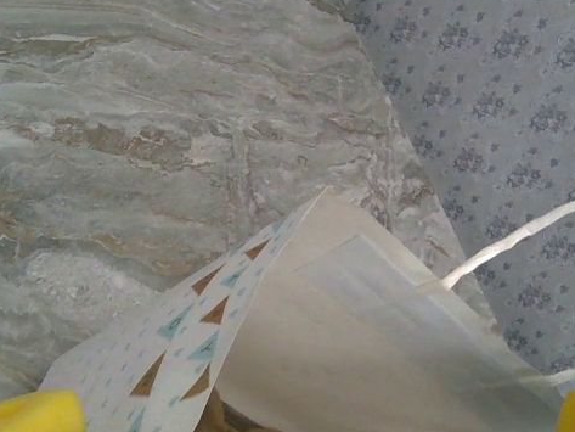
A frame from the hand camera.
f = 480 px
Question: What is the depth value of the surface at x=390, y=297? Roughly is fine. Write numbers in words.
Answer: Eight inches.

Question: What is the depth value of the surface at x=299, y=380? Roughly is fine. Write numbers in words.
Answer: Twelve inches.

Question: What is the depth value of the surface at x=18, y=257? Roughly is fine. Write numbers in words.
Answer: Fourteen inches.

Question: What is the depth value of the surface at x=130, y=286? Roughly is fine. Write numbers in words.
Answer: Fifteen inches.

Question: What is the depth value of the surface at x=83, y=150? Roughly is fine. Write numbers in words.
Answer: Sixteen inches.

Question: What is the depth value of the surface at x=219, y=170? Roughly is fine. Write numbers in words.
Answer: Nineteen inches.

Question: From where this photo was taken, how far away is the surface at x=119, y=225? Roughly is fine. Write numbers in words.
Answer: Sixteen inches.

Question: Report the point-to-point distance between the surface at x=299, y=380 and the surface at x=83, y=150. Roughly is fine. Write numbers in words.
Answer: Ten inches.

